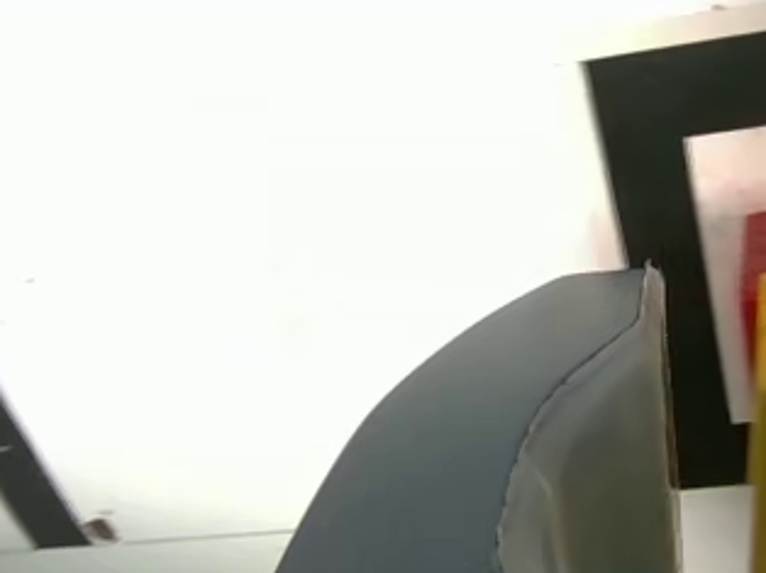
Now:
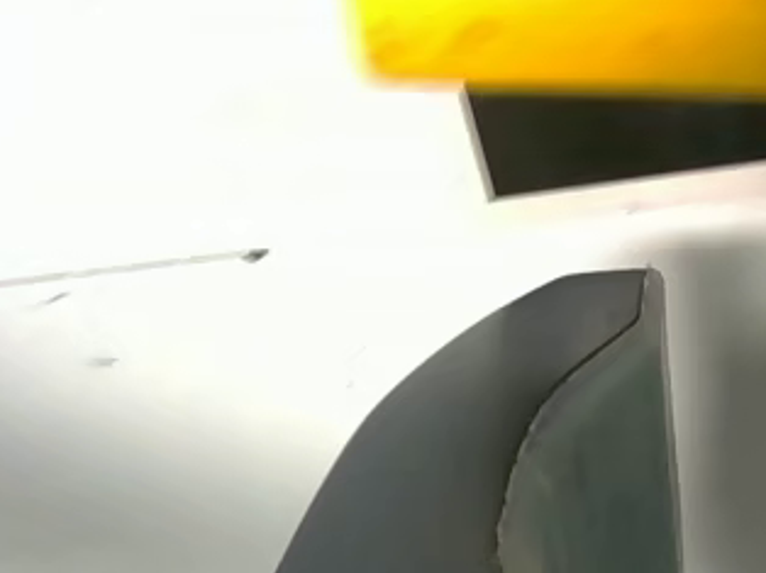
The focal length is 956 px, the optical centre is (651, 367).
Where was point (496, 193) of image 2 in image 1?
[674, 487]
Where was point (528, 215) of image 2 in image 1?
[697, 501]
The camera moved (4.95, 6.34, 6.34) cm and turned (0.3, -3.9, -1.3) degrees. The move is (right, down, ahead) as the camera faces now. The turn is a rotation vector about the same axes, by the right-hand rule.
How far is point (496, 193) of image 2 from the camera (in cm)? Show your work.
Same point in image 1: (674, 487)
Lens distortion: small
Without the rotation = (674, 487) rotated by (-0.3, 3.9, 1.3) degrees = (737, 494)
Shift in y = 494 - 193 = 301 px
Pixels from centre = 494 - 367 = 127 px
Depth = (focal length * move down - pixels from centre * move ahead) / shift = (956 * 6.34 - 127 * 6.34) / 301 = (6061.04 - 805.18) / 301 = 5255.86 / 301 = 17.5 cm
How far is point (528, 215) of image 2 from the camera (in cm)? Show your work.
Same point in image 1: (697, 501)
Lens distortion: small
Without the rotation = (697, 501) rotated by (-0.3, 3.9, 1.3) degrees = (759, 509)
Shift in y = 509 - 215 = 294 px
Pixels from centre = 509 - 367 = 142 px
Depth = (focal length * move down - pixels from centre * move ahead) / shift = (956 * 6.34 - 142 * 6.34) / 294 = (6061.04 - 900.28) / 294 = 5160.76 / 294 = 17.6 cm
